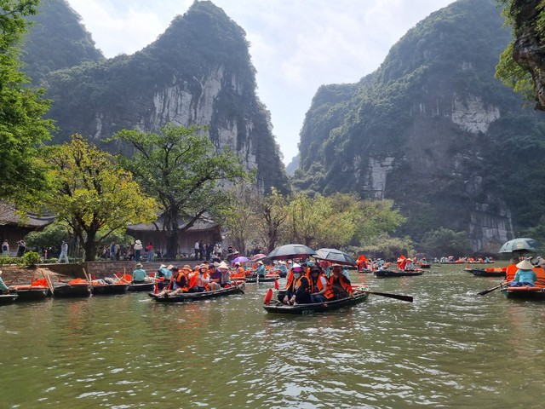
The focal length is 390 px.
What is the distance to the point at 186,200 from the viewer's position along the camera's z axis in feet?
100

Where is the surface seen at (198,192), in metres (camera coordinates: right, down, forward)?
(-5.77, -0.90, 30.91)

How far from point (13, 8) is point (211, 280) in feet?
45.3

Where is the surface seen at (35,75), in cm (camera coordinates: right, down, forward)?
(-4332, -2357, 7206)

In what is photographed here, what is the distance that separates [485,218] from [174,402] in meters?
86.1

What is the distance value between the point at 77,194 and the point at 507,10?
89.1ft

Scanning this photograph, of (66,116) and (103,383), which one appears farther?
(66,116)

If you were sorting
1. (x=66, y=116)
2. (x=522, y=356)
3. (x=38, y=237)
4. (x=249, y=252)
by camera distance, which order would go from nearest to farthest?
1. (x=522, y=356)
2. (x=38, y=237)
3. (x=249, y=252)
4. (x=66, y=116)

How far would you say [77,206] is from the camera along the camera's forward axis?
19.7 metres

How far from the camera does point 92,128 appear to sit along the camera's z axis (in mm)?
67812

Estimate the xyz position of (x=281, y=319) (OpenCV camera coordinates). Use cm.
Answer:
(26, 333, 1140)

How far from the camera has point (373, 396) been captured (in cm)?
539

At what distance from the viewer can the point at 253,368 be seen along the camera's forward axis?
6727mm

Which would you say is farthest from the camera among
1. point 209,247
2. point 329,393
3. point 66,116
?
point 66,116

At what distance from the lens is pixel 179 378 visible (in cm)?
616

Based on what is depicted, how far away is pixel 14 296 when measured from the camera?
1412 centimetres

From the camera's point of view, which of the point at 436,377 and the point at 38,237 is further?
the point at 38,237

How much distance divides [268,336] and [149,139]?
2531 cm

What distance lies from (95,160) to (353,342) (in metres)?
19.9

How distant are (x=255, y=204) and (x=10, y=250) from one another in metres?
24.2

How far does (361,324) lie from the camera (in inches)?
413

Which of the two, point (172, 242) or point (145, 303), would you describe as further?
point (172, 242)

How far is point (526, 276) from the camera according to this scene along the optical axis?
47.9 ft
